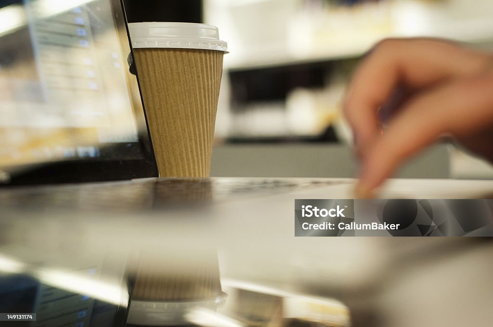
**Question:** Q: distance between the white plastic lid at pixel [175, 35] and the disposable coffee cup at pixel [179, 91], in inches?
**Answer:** Roughly 1.9 inches

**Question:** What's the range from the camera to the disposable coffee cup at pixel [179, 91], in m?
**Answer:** Roughly 0.570 metres

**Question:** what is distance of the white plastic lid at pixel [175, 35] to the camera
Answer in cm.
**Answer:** Roughly 56.6 centimetres

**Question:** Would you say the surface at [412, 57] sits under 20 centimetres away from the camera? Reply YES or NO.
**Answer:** NO

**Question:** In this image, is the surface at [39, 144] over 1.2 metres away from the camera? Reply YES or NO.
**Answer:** NO

